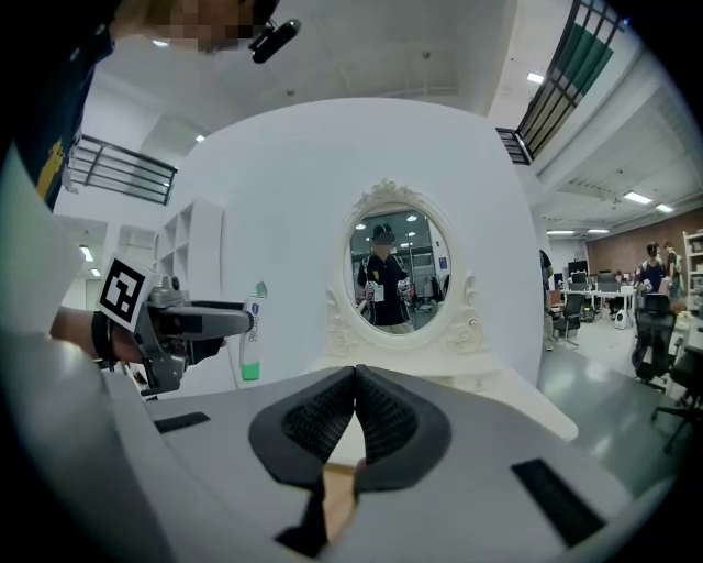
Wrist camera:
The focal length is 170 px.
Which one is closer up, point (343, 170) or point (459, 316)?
point (459, 316)

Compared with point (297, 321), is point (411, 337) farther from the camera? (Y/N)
N.

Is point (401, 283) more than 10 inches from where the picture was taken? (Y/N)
Y.

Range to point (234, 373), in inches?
42.7

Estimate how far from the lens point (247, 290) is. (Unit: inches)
39.2

